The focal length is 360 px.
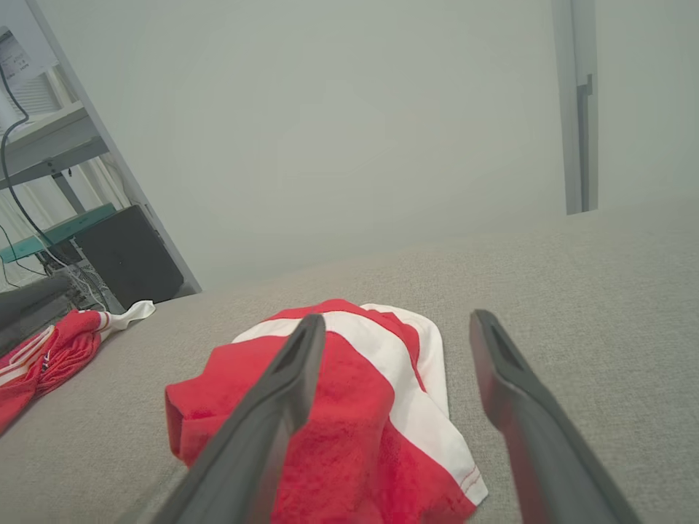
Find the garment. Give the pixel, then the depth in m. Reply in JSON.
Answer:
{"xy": [364, 437], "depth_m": 0.169}

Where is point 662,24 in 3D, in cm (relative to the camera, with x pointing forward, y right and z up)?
(55.0, 51.5, 39.7)

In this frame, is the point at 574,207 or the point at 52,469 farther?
the point at 574,207

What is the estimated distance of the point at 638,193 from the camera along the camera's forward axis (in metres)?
0.66

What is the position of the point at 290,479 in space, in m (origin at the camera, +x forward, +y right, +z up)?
(0.152, -0.026, -0.095)

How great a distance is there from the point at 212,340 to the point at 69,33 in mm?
799

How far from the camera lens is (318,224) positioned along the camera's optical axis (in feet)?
2.87

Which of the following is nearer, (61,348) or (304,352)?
(304,352)

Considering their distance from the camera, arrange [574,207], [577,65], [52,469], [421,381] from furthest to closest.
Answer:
[574,207], [577,65], [52,469], [421,381]

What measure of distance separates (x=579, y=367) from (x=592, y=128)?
61.2cm

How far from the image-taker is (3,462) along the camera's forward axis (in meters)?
0.37

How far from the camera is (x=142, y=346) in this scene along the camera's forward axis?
492 millimetres

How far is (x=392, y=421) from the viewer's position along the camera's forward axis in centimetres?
19.6

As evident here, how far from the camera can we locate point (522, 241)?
0.42m

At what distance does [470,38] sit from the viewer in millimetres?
642

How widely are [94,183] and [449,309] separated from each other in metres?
3.41

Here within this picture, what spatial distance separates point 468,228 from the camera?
2.571 feet

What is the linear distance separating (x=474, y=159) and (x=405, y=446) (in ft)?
2.15
